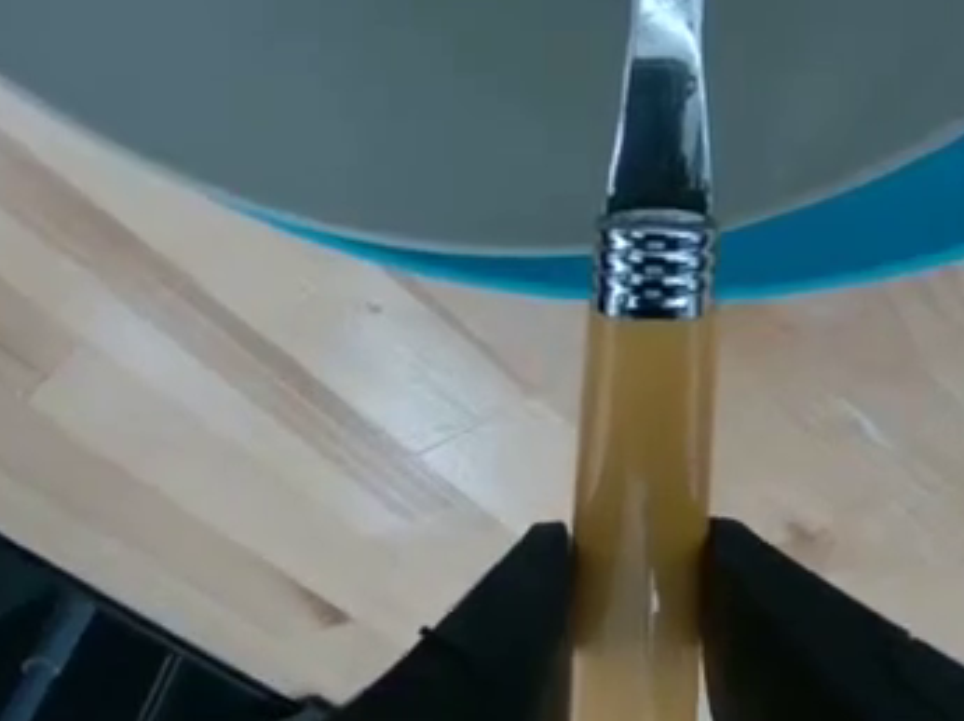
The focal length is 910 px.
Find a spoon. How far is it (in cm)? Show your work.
Location: (649, 333)
Endpoints: (583, 396), (711, 402)
Apparent size = √((711 - 583)² + (402 - 396)²) = 128 px
Actual size ≈ 1.4 cm
Depth = focal length × actual size / apparent size = 910 × 1.4 / 128 = 10.0 cm
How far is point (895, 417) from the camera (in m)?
0.215
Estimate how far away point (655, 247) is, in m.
0.091
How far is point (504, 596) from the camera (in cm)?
8.3
